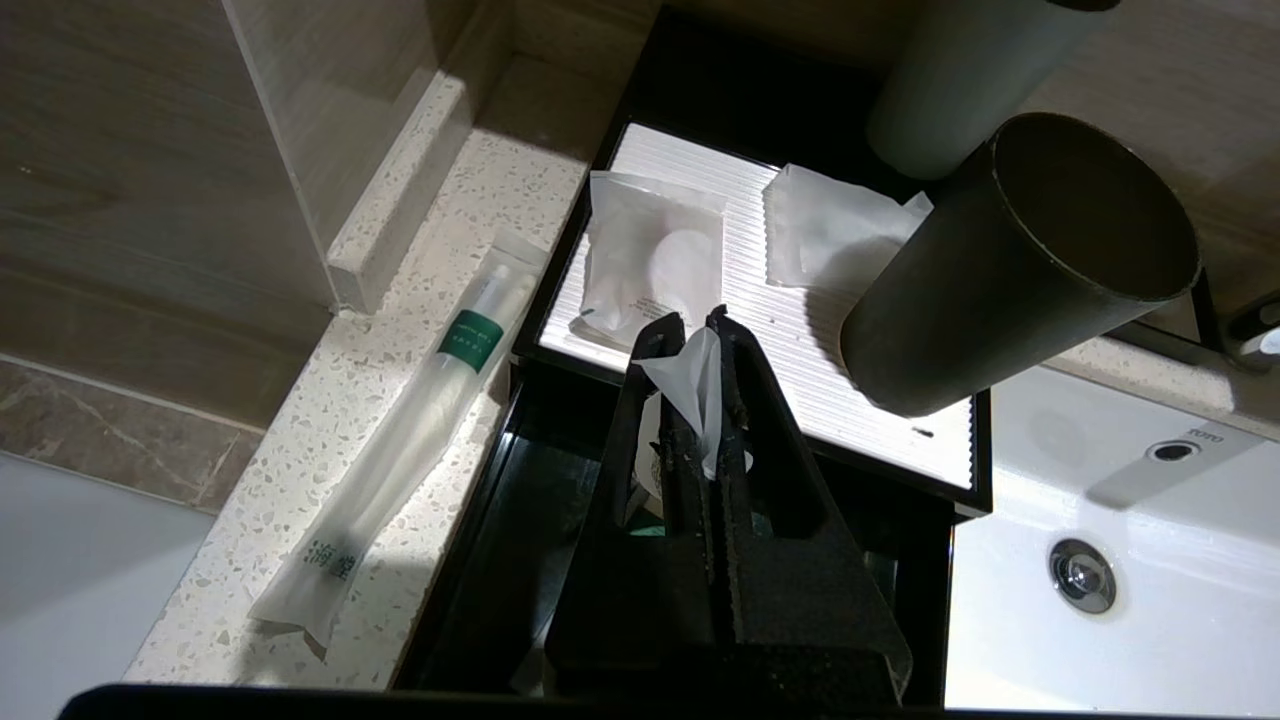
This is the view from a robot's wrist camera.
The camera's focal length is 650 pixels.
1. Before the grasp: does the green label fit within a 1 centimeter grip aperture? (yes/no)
no
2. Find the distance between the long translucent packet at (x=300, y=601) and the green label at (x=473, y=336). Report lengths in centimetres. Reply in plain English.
Straight line: 13.8 centimeters.
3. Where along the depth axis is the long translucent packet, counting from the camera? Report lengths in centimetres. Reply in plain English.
That's 25.2 centimeters.
